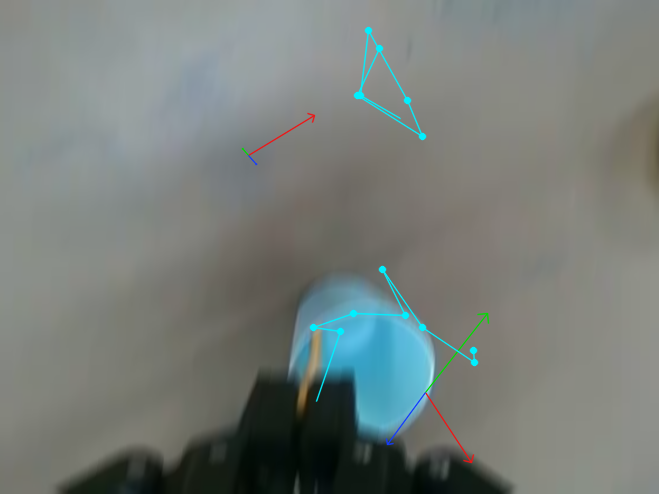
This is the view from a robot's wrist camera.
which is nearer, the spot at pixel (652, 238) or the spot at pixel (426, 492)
the spot at pixel (426, 492)
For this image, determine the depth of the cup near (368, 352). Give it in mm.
approximately 303 millimetres
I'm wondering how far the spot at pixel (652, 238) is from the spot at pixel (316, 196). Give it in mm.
approximately 261 millimetres
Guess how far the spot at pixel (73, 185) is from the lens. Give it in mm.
approximately 259 millimetres
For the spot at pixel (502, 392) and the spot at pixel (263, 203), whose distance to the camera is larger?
the spot at pixel (502, 392)
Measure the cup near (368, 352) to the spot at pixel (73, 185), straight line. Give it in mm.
approximately 207 millimetres
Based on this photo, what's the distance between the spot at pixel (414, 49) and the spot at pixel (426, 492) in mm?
approximately 248 millimetres
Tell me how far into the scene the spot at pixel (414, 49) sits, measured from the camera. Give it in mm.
approximately 272 millimetres
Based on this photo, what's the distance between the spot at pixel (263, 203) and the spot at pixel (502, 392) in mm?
approximately 239 millimetres
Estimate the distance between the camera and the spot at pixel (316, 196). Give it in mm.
approximately 285 millimetres
